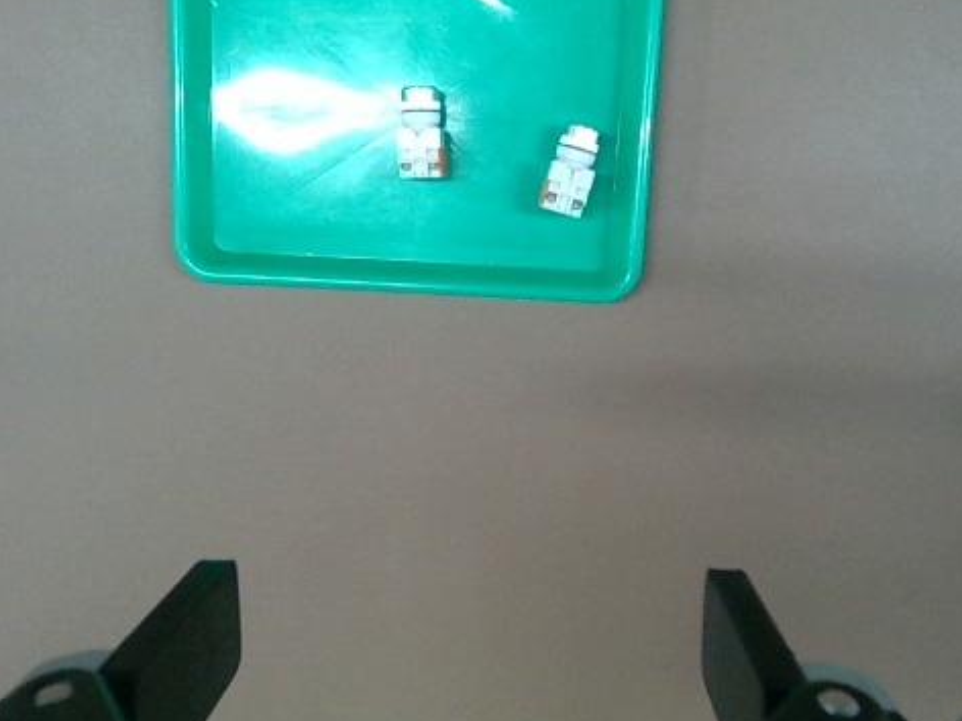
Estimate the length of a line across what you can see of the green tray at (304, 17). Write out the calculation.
Real size ≈ 33.7 cm
Opposite edges: (174, 94), (652, 120)
Size in the image = √((652 - 174)² + (120 - 94)²) = 479 px
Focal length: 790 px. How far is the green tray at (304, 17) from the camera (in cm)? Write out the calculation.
Distance from the camera = focal length · real size / size in the image = 790 · 33.7 / 479 = 55.6 cm
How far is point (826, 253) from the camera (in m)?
0.59
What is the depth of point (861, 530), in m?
0.64
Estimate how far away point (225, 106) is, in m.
0.57
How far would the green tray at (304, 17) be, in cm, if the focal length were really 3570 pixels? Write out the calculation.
Distance from the camera = focal length · real size / size in the image = 3570 · 33.7 / 479 = 251.2 cm
